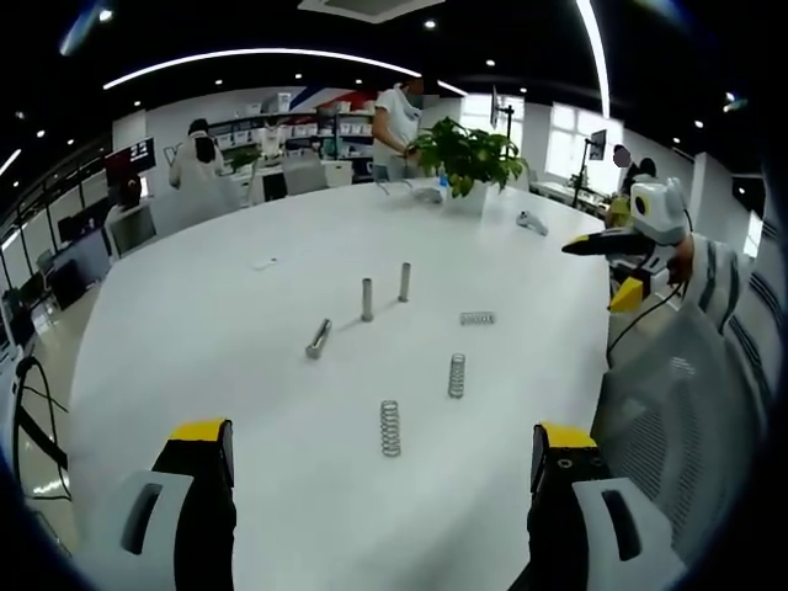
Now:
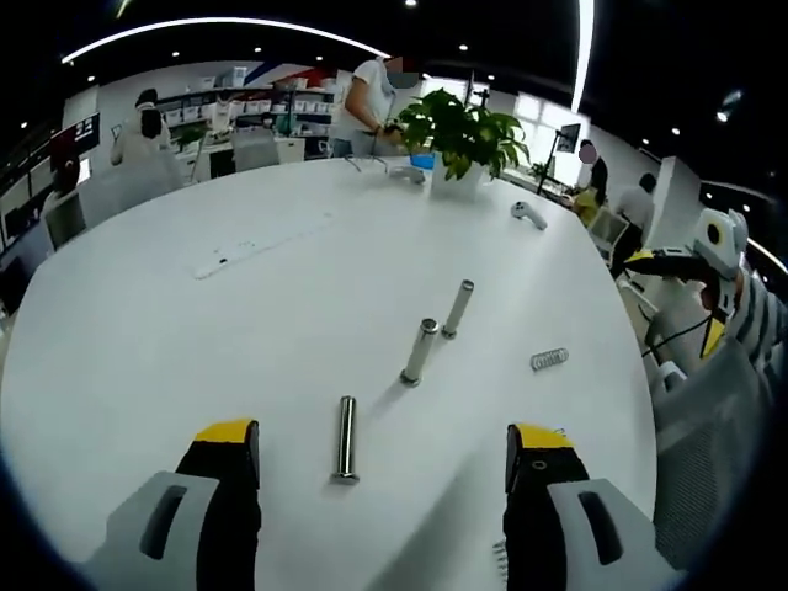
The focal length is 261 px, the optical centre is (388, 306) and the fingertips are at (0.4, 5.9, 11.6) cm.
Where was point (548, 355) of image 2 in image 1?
[479, 315]
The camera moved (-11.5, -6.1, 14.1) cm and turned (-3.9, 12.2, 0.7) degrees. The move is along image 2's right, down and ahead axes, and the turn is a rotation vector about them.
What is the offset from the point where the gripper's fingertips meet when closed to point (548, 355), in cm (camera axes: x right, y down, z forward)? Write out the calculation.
Match in image 1: (479, 315)
Lens distortion: too large to triangulate
Depth by eye ≈ 22.8 cm
Right of the camera ≈ 16.4 cm
Down from the camera ≈ 5.0 cm
From the fingertips = (right, down, depth) − fingertips = (16.4, 5.0, 22.8) − (0.4, 5.9, 11.6) = (16.0, -0.9, 11.2) cm
If I closed now, would that point be between the fingertips? no
